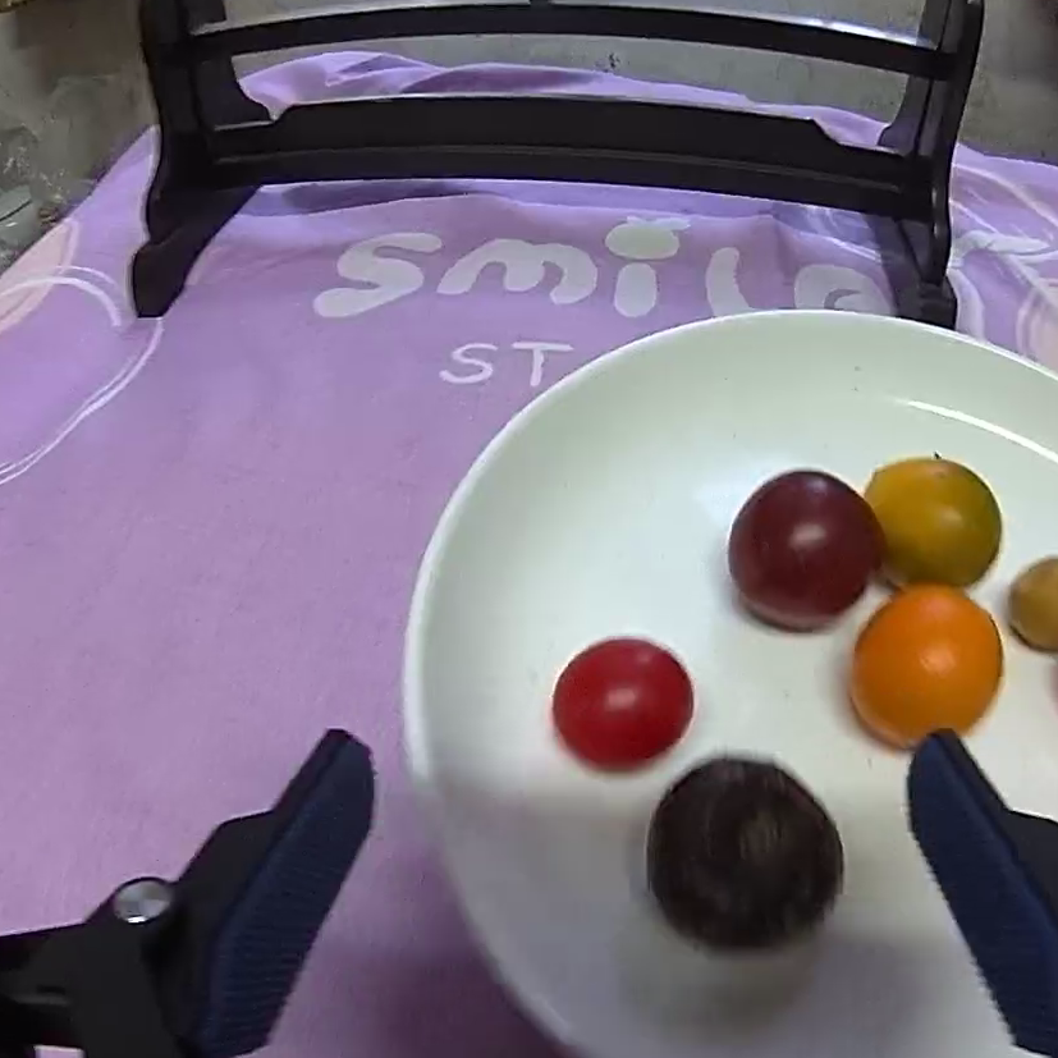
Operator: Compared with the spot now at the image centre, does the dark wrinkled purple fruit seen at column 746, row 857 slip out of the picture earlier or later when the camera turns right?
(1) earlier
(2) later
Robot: (2) later
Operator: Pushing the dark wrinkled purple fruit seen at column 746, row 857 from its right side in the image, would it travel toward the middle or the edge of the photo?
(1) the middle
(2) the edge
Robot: (1) the middle
